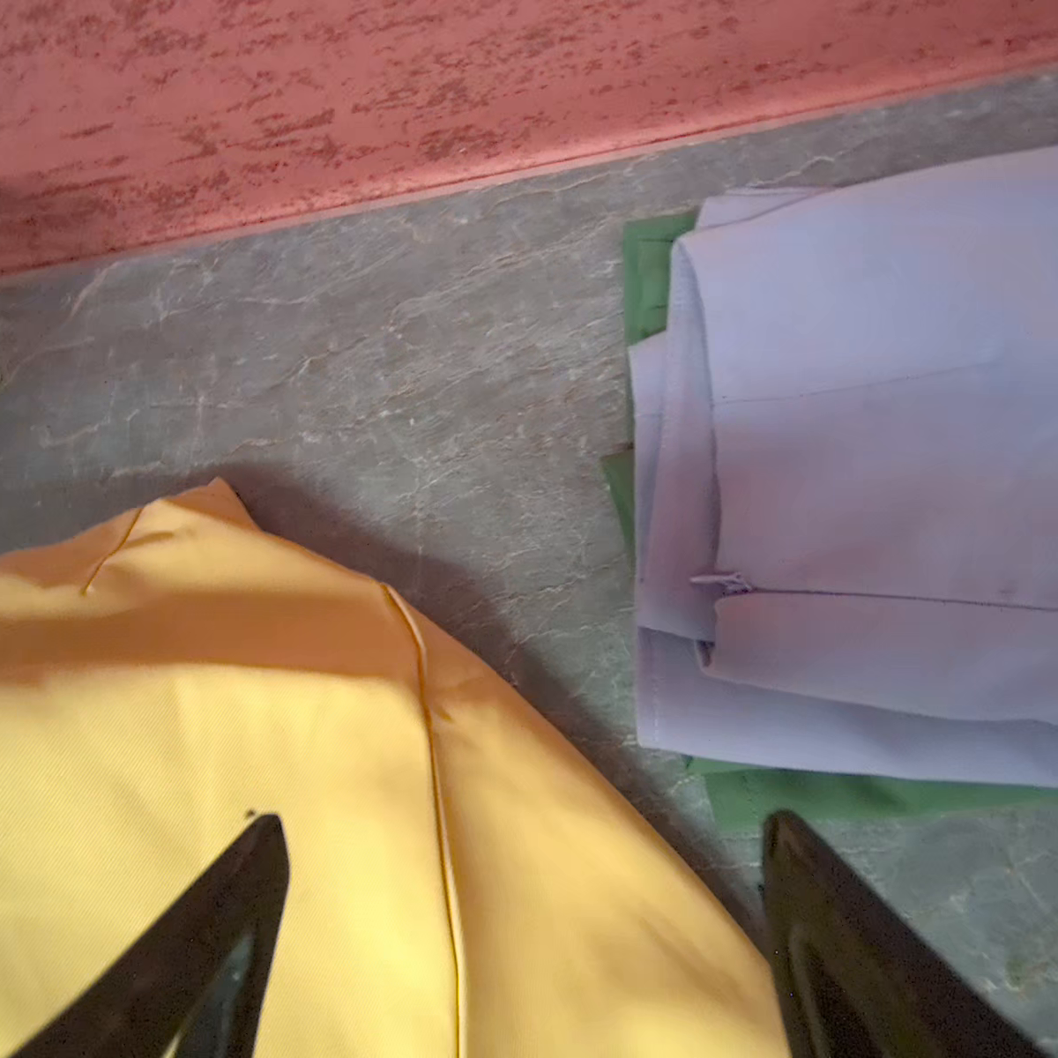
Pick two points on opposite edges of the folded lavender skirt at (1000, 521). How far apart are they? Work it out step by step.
Real size ≈ 20.6 cm
Edge pixels: (1000, 155), (1000, 784)
Apparent size = 784 - 155 = 629 px
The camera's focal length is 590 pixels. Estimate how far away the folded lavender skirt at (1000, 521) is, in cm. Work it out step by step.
Depth = focal length × real size / apparent size = 590 × 20.6 / 629 = 19.3 cm
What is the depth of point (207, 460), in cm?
33.9
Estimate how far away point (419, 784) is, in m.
0.199
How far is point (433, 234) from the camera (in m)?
0.363
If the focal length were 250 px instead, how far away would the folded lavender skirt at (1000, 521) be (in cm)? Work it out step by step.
Depth = focal length × real size / apparent size = 250 × 20.6 / 629 = 8.2 cm
